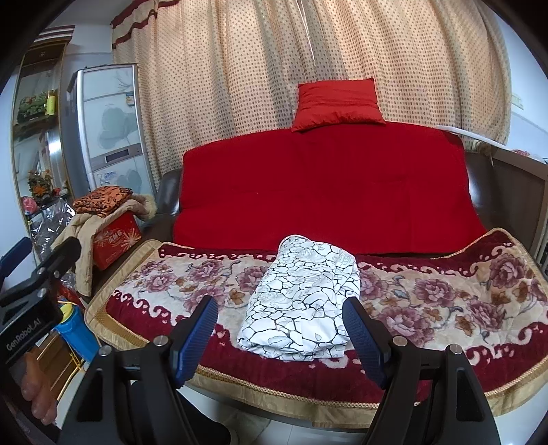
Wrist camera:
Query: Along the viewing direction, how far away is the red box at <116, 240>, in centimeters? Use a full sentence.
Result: The distance between the lens and the red box at <116, 240> is 81.4 cm.
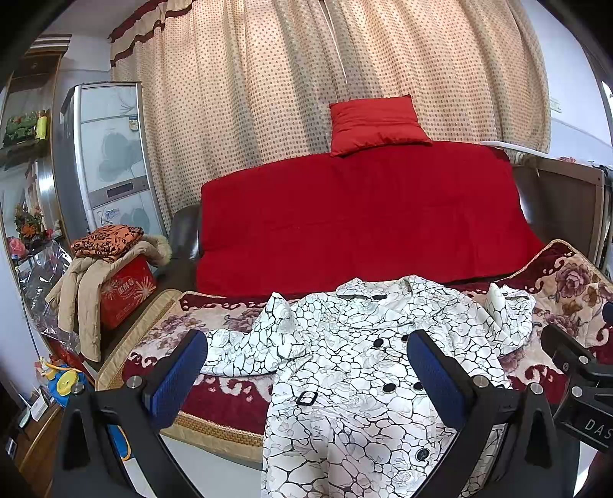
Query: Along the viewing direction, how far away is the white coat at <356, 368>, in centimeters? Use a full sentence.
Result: The distance between the lens and the white coat at <356, 368> is 41.5 cm.
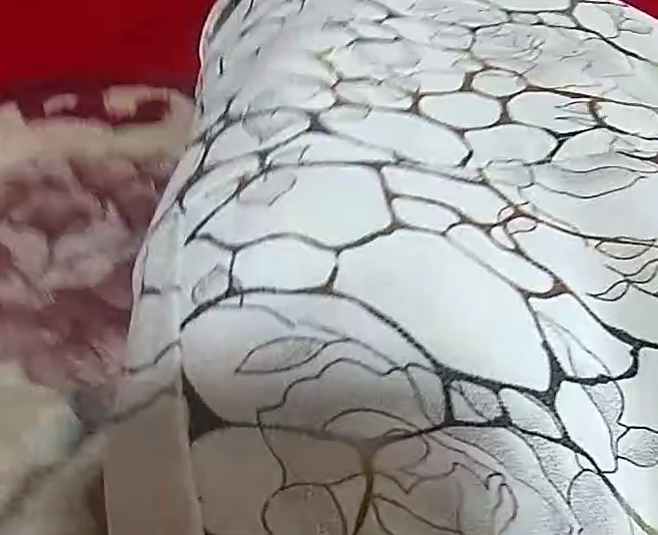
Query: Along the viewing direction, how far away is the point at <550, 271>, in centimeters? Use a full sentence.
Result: The distance between the lens and the point at <550, 271> is 13.4 cm.
